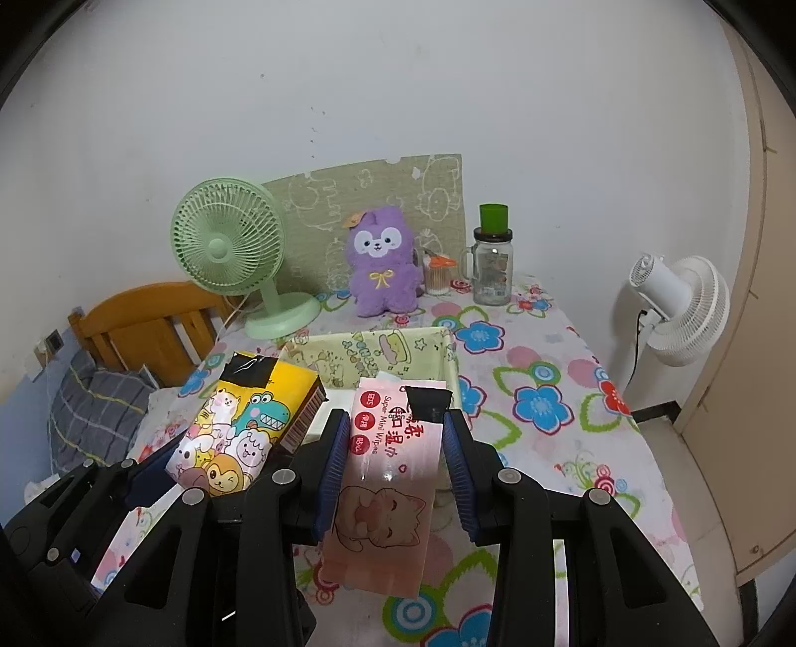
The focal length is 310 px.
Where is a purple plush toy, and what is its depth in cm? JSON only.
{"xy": [385, 279], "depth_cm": 56.0}
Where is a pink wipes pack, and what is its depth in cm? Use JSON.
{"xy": [377, 540], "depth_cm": 9.4}
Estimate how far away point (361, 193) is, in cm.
59.7
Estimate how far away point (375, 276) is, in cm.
56.1
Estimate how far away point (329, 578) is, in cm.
8.8
